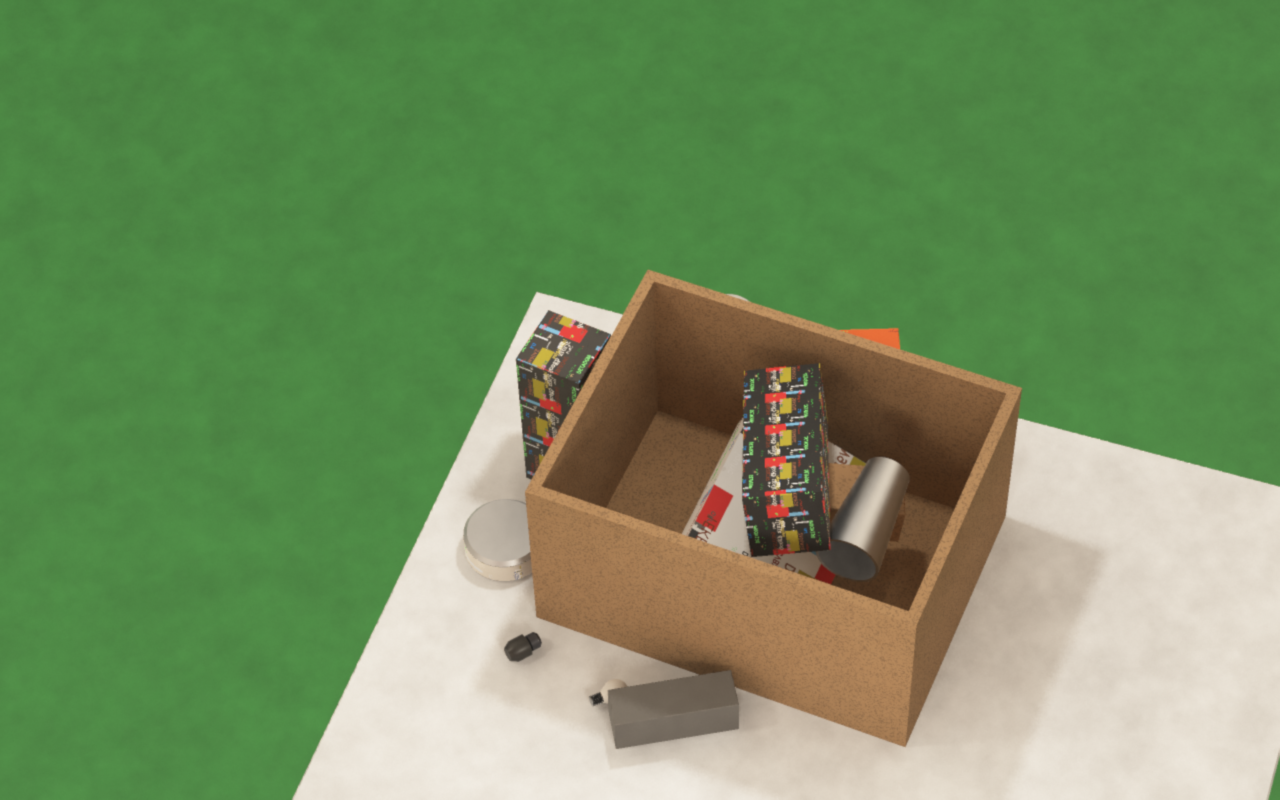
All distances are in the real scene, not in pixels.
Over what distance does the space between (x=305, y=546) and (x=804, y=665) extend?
138.9 centimetres

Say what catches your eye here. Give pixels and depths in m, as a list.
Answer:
- box [785,461]: 2.905 m
- can [499,540]: 3.100 m

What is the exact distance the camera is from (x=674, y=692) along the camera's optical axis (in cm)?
297.2

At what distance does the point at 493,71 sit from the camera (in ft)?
15.49

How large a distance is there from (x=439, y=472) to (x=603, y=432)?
4.000 ft

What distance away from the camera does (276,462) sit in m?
4.27

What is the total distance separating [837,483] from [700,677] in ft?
0.78

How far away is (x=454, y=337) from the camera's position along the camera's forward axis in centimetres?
440.0

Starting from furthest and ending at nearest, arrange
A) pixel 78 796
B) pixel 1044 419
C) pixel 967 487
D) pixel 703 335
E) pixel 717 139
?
pixel 717 139 > pixel 1044 419 > pixel 78 796 > pixel 703 335 > pixel 967 487

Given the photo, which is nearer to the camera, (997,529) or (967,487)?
(967,487)

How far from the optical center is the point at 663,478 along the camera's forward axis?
3183 mm

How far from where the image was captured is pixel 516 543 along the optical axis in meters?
3.10

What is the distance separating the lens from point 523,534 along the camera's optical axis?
3.10 meters

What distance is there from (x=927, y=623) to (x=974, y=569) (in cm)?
19.9

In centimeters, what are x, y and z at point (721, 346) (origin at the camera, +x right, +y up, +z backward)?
(8.4, 5.5, -310.2)

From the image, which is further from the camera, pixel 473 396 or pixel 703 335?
pixel 473 396

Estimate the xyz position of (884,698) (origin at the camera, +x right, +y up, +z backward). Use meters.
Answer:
(0.237, -0.289, -2.928)

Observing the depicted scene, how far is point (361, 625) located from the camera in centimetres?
410.1
